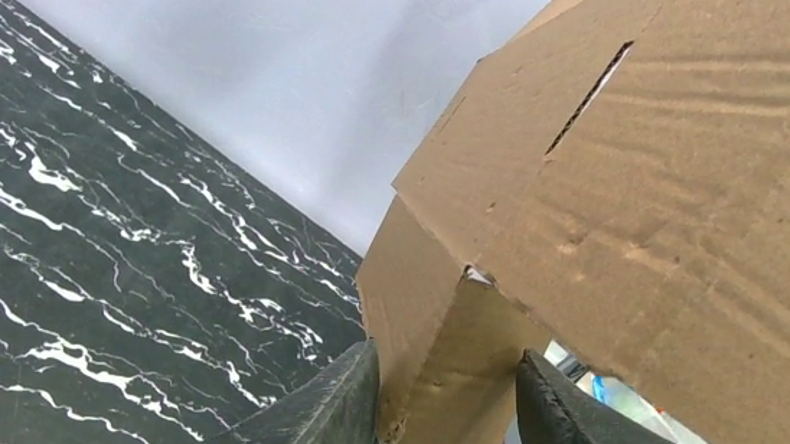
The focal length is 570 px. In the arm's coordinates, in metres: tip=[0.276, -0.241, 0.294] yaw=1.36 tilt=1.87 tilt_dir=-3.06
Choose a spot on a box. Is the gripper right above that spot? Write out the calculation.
Box: at (673, 179)
Going straight down, the gripper lands at: (444, 359)
Offset right in the image ~ -0.010 m (measured parallel to the ground, though from here the point appears right of the landing spot)
Offset up in the image ~ -0.032 m (measured parallel to the ground, though from here the point appears above the landing spot)
Image right, in the arm's axes = (cos(yaw), sin(yaw)) = (cos(1.36), sin(1.36)) = (0.209, 0.978)
Image up, in the arm's axes = (-sin(yaw), cos(yaw)) = (-0.978, 0.209)
Move = offset right * image right + offset up * image up = -0.010 * (0.209, 0.978) + (-0.032) * (-0.978, 0.209) = (0.029, -0.016) m
New position = tip + move = (0.276, -0.241) + (0.029, -0.016) = (0.305, -0.257) m
Distance to move = sqrt(0.029**2 + (-0.016)**2) = 0.033 m
Lined up (within 0.02 m)? 0.033 >= 0.02, so no
